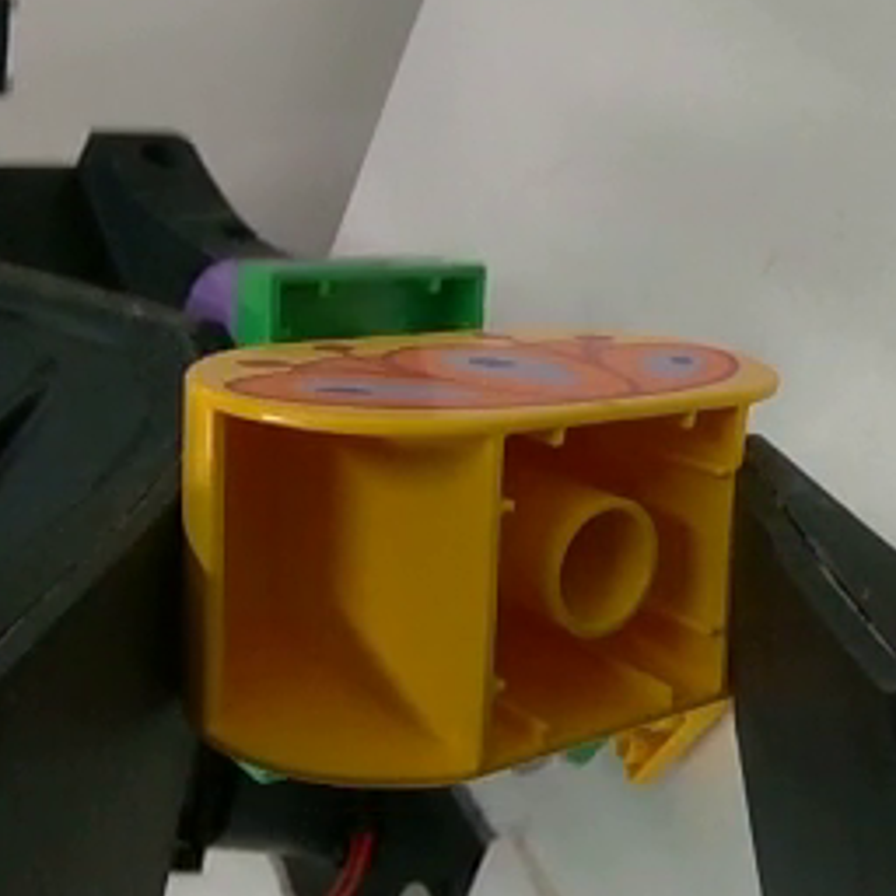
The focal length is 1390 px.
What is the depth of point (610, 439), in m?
0.134
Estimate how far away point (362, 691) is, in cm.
11.9
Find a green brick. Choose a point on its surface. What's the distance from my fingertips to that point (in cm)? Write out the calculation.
Where the fingertips would meet: at (469, 469), depth ≈ 14.9 cm
Green brick: at (365, 295), depth ≈ 17.3 cm
Forward = object depth - fingertip depth = 17.3 - 14.9 = 2.4 cm
Right of the fingertips ≈ -1.4 cm
Down from the fingertips ≈ -1.9 cm
Distance = sqrt(forward^2 + right^2 + down^2) = sqrt(2.4^2 + (-1.4)^2 + (-1.9)^2) = 3.4 cm
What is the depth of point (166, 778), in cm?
12.2
